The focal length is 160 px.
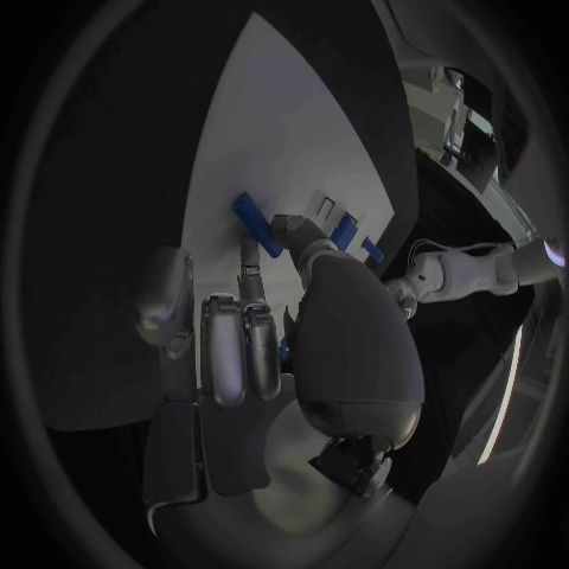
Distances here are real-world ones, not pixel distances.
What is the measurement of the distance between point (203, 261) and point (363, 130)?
204 mm

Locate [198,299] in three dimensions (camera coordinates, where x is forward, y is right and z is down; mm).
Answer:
(148, -83, 12)

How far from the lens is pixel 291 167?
0.12 metres

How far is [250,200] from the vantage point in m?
0.11

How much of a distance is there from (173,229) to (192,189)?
0.093ft

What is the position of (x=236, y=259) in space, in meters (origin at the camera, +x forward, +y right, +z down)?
(0.149, -0.042, -0.019)

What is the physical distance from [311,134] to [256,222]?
7.8 centimetres

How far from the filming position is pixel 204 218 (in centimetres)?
10.9

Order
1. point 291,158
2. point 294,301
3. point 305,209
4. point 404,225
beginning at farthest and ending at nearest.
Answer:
1. point 404,225
2. point 294,301
3. point 305,209
4. point 291,158

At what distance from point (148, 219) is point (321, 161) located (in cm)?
15.2

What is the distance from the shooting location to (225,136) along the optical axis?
83 mm

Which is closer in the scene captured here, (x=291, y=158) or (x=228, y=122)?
(x=228, y=122)

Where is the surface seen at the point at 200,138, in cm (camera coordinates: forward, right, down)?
(7.6, -4.9, -7.3)

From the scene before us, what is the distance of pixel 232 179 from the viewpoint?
104 millimetres

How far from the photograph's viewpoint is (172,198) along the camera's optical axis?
87 mm

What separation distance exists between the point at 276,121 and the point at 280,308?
0.20 meters

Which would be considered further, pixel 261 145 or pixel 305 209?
pixel 305 209

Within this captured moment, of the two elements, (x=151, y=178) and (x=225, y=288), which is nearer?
(x=151, y=178)

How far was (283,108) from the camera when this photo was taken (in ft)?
0.29

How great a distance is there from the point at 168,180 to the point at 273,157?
77 mm

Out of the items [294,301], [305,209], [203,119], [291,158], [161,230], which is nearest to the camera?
[203,119]

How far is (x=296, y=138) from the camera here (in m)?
0.11

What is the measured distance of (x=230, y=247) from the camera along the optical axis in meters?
0.14
